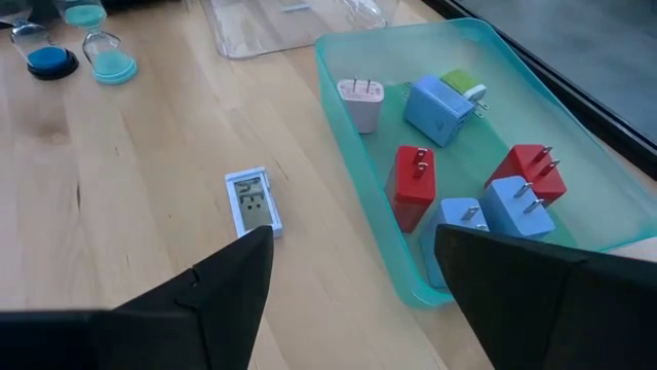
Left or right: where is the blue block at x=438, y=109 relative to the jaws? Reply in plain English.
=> Compared with the jaws, the blue block at x=438, y=109 is off to the right.
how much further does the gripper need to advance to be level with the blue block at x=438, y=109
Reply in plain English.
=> Along the tool axis, the blue block at x=438, y=109 sits beyond the tool tip by 216 millimetres.
